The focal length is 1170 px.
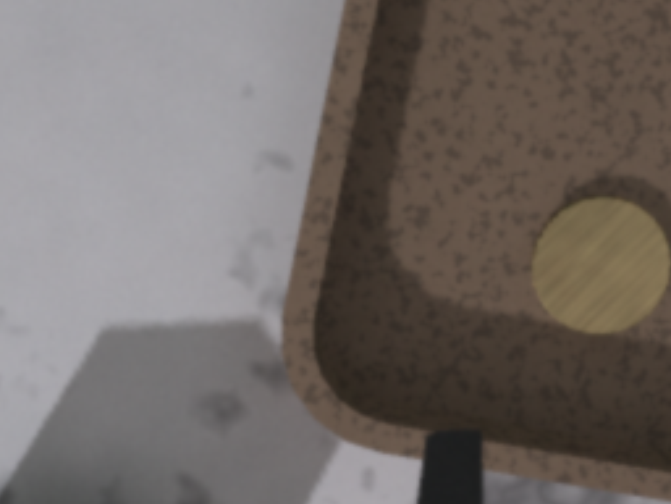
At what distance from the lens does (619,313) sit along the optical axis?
0.178 m

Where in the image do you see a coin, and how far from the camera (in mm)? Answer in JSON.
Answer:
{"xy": [601, 263], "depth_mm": 176}

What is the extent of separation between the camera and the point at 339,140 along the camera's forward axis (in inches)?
6.56

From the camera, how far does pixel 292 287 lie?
17.2 cm

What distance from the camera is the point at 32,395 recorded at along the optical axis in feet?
0.628
